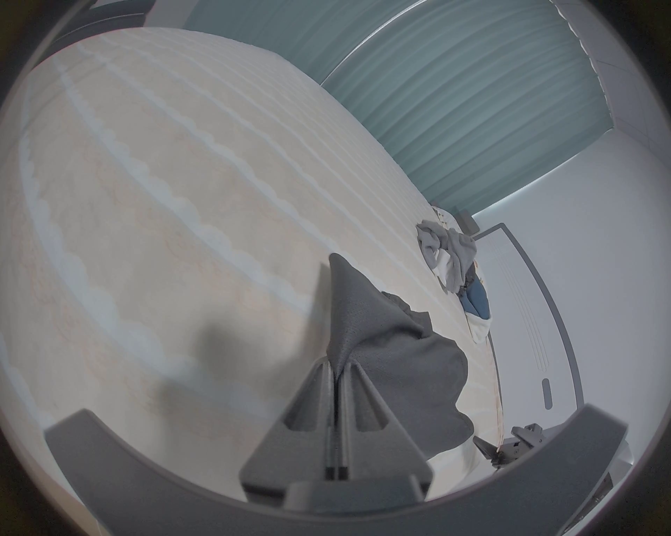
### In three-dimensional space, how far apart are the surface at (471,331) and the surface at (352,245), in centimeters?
They're about 63.5 centimeters apart.

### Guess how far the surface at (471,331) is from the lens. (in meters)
Somewhere near 0.544 meters.

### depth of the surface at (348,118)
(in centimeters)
Roughly 69.8 centimeters from the viewpoint.

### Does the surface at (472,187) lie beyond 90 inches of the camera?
No.

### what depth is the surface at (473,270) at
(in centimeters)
Roughly 55.6 centimeters.

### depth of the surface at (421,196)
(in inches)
I'd say 41.9 inches.

